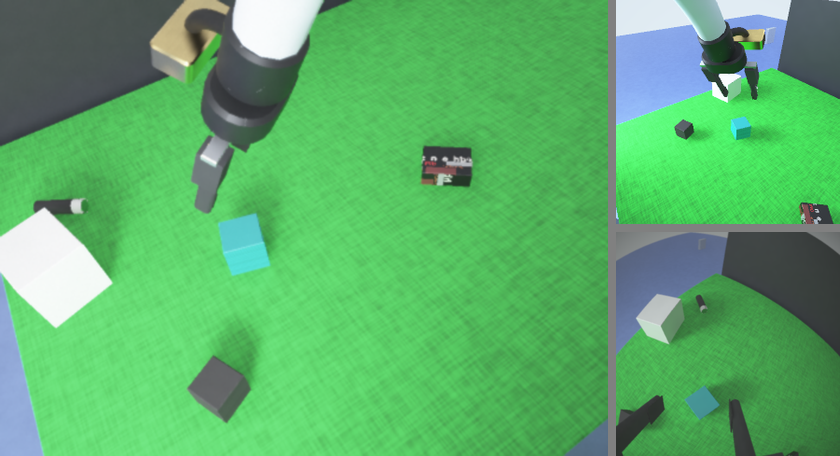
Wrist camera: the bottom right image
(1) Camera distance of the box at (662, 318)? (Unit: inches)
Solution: 9.3 inches
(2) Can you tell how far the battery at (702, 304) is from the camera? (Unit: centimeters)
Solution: 35.2 centimeters
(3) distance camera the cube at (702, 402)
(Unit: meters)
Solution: 0.199 meters
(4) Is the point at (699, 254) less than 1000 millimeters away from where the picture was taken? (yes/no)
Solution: no
